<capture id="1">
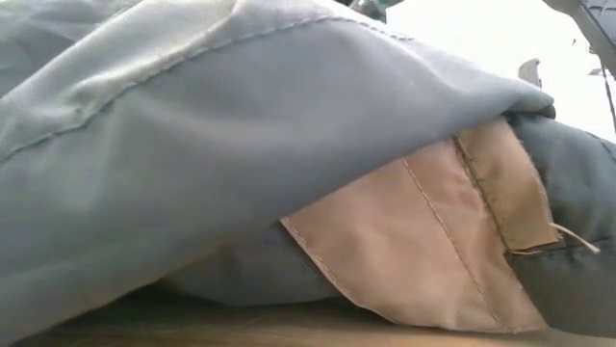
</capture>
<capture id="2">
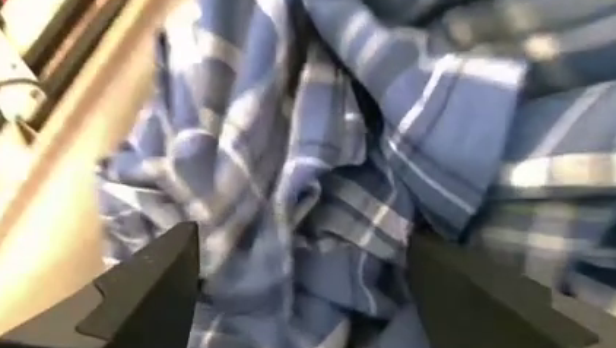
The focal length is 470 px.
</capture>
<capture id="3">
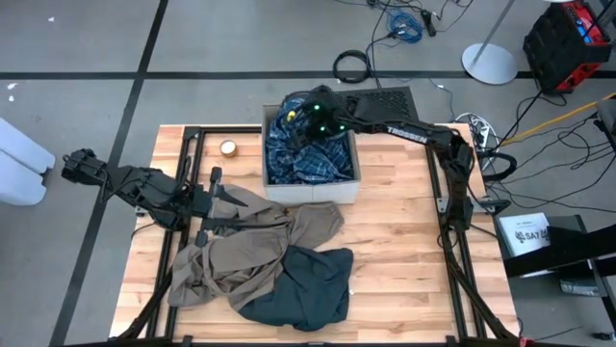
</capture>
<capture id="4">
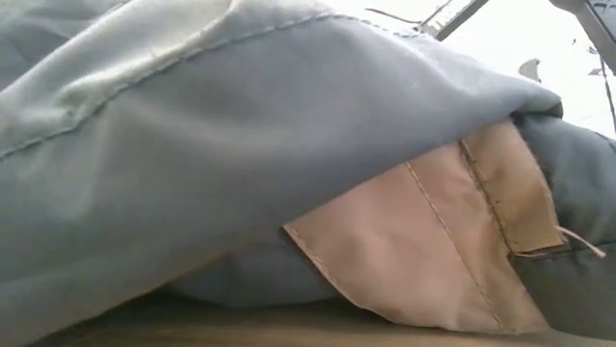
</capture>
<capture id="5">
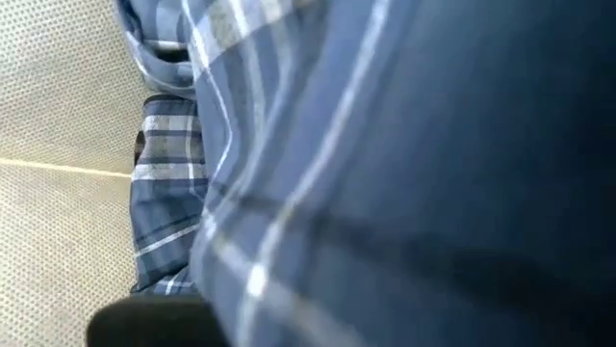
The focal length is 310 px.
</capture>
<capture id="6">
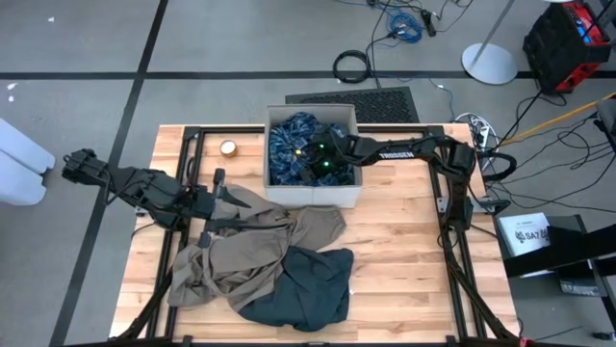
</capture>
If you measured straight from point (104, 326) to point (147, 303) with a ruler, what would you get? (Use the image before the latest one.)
0.6 cm.
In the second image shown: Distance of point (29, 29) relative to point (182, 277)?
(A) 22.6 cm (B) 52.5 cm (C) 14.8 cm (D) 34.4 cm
B
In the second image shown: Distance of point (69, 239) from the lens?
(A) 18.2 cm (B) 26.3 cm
A
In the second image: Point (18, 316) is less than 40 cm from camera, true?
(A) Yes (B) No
A
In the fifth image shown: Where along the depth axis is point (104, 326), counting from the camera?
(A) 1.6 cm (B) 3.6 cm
B
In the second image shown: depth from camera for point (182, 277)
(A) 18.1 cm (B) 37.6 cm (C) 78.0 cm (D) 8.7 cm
D
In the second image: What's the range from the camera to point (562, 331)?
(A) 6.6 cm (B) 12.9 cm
A
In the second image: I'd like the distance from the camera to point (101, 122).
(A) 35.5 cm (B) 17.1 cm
B
